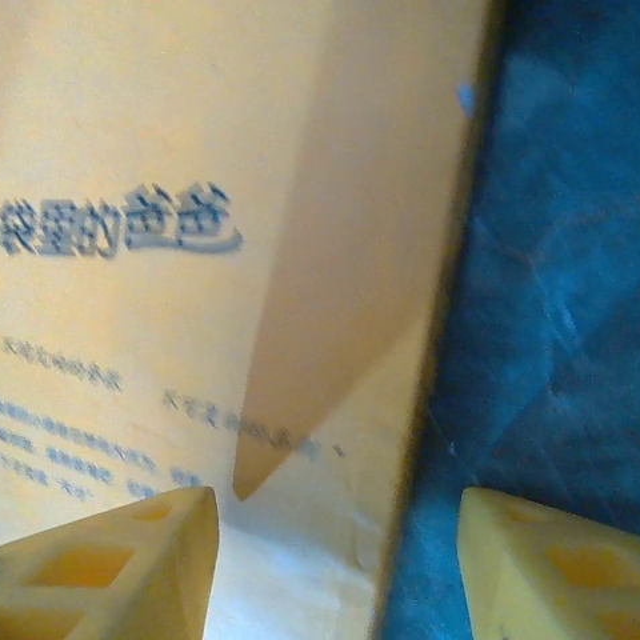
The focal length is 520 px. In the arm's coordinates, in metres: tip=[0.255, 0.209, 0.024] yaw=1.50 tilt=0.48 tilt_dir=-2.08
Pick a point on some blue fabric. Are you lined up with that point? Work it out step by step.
Blue fabric: at (594, 387)
Spot straight below the gripper: (340, 510)
Gap right in the image ≈ 0.038 m
Gap up in the image ≈ 0.027 m
Image right, in the arm's axes = (cos(yaw), sin(yaw)) = (cos(1.50), sin(1.50)) = (0.071, 0.997)
Image up, in the arm's axes = (-sin(yaw), cos(yaw)) = (-0.997, 0.071)
Move = gap right · image right + gap up · image up = 0.038 · (0.071, 0.997) + 0.027 · (-0.997, 0.071) = (-0.024, 0.040) m
Target = tip + move = (0.255, 0.209) + (-0.024, 0.040) = (0.231, 0.249) m
Distance to move = √((-0.024)² + 0.040²) = 0.047 m
Lined up (within 0.02 m)? 0.047 ≥ 0.02, so no
